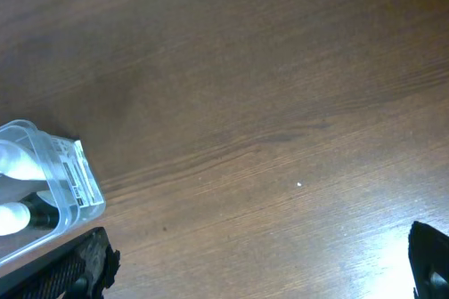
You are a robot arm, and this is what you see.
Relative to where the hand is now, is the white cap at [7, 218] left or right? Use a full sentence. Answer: The side of the gripper that the white cap at [7, 218] is on is the left.
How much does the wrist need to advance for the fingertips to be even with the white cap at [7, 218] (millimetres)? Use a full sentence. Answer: Measured along the approach axis, the fingertips are short of the white cap at [7, 218] by 149 mm.
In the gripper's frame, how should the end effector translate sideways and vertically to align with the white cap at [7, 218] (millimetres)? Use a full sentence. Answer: It's 237 mm to the left and 118 mm down in the gripper's frame.
